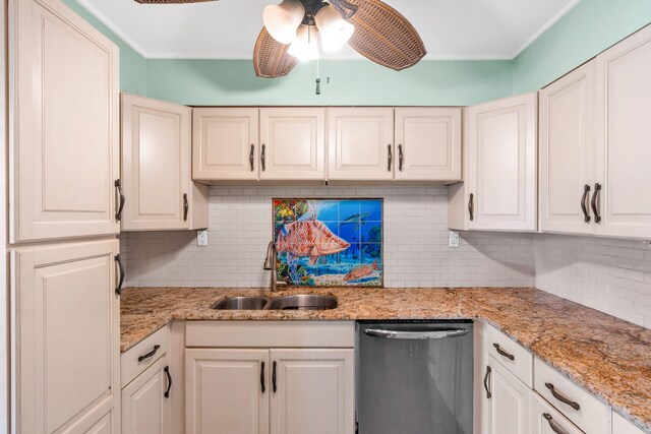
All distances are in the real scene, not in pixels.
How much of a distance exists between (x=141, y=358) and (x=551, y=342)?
1809 millimetres

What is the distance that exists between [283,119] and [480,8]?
51.2 inches

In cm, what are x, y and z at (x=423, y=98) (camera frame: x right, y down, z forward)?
(71, -86, 229)

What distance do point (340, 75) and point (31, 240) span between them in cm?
200

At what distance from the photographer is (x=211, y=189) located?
2.38 meters

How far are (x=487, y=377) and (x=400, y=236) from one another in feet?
3.44

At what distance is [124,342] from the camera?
4.45 feet

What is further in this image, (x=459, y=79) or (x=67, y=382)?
(x=459, y=79)

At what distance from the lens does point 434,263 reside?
2389 millimetres

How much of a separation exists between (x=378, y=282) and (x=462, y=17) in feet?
5.89

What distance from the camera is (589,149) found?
4.66 ft

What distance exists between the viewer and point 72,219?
40.0 inches

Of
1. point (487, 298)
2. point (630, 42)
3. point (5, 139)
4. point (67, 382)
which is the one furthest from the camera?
point (487, 298)

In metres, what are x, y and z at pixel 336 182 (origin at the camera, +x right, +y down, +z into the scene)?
(0.08, -0.24, 2.23)

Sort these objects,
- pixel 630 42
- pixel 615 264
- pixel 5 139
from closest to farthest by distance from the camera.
pixel 5 139 < pixel 630 42 < pixel 615 264

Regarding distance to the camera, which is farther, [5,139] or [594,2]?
[594,2]

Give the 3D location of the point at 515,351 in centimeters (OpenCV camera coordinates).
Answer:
(86, 61, 143)

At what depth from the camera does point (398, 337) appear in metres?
1.72

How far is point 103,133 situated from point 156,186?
2.74 feet

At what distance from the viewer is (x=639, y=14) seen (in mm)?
1411

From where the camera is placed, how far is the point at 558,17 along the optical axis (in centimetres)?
184

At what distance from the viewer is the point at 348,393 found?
1744 millimetres

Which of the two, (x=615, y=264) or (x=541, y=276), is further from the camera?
(x=541, y=276)
